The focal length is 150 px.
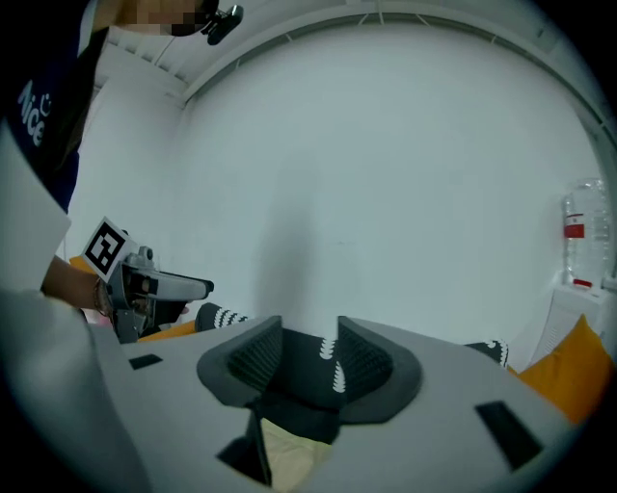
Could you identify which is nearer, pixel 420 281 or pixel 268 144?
pixel 420 281

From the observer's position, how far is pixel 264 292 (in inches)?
24.32

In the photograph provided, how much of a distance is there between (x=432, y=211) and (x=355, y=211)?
0.262m

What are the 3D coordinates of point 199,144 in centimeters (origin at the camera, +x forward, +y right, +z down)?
(89.0, -92.2, -83.9)

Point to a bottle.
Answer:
[576,235]

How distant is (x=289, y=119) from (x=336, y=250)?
0.667 m

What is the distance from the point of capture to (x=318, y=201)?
0.530 m

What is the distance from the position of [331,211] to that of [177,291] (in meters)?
0.480

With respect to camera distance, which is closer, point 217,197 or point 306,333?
point 306,333

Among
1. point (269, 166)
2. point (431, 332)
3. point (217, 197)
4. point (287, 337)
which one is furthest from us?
point (217, 197)

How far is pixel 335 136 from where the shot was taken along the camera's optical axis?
50.1 centimetres

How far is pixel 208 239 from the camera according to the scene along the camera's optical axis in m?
0.777

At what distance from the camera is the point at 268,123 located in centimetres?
62.2

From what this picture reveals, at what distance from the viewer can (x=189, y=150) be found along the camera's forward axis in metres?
0.957

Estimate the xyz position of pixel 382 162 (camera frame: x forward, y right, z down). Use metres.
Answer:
(0.442, 0.256, -0.295)

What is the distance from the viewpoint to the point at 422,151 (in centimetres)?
38.5

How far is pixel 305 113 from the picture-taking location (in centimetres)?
54.6

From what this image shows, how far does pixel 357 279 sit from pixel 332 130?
0.599m
